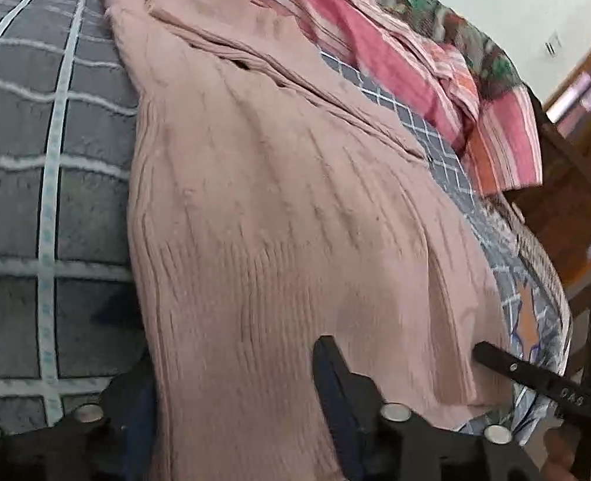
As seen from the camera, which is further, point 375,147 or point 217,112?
point 375,147

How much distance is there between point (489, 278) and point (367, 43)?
1.477 ft

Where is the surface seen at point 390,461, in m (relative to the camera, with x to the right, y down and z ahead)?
(0.023, 0.048, 0.068)

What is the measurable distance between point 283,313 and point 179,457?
62 millimetres

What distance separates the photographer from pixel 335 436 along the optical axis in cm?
8.5

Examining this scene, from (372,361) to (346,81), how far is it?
1.486ft

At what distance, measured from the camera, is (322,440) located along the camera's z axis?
125mm

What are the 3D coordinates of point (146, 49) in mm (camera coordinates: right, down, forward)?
(-81, -111, 172)

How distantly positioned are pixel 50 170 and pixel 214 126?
0.254 ft

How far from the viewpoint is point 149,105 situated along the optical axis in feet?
0.474

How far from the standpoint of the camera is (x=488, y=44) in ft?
2.255

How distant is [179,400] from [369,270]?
113 millimetres

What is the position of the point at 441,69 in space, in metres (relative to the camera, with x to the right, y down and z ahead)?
(0.311, -0.348, 0.640)

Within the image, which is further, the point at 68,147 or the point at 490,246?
the point at 490,246

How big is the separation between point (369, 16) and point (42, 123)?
0.595 meters

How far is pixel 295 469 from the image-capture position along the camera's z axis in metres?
0.113

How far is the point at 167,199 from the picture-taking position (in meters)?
0.117

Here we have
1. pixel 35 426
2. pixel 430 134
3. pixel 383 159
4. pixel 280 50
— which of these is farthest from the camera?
pixel 430 134

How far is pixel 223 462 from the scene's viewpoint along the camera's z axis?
98 mm

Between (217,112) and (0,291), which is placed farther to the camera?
(217,112)

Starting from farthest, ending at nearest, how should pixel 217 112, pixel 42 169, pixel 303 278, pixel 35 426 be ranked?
pixel 217 112, pixel 303 278, pixel 42 169, pixel 35 426

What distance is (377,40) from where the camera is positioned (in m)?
0.556

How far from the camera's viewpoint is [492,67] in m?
0.701
